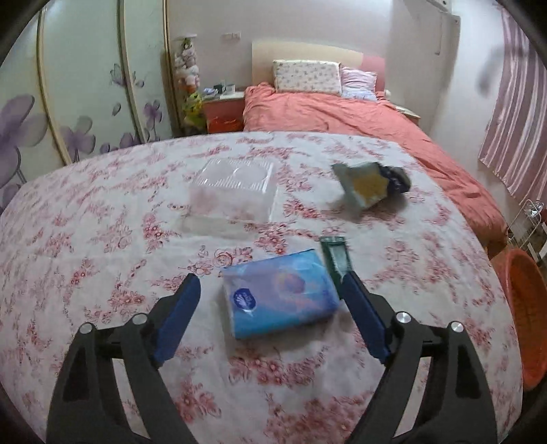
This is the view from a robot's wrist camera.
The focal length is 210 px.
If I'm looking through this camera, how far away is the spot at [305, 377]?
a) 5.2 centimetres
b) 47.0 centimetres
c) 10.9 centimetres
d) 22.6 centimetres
c)
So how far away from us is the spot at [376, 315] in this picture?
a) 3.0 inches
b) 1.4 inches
a)
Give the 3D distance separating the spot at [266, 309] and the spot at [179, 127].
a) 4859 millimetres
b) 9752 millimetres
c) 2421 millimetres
c)
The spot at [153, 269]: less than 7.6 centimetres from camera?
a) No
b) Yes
a)
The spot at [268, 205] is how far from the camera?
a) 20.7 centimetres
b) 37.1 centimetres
a)
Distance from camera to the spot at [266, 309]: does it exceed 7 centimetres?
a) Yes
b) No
a)
